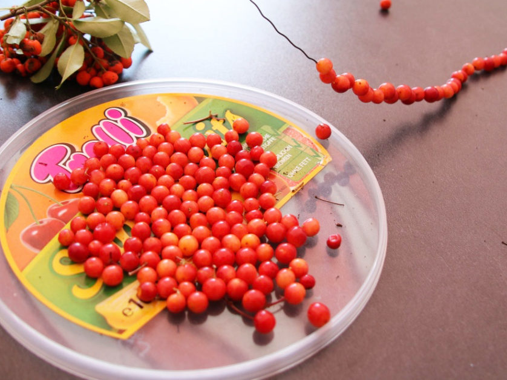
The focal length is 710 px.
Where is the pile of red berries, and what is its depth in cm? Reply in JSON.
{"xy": [192, 223], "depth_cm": 31.1}
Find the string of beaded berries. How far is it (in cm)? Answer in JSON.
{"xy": [406, 90], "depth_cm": 36.4}
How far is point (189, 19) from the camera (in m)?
0.412
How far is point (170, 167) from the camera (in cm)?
32.6
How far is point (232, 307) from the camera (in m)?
0.288
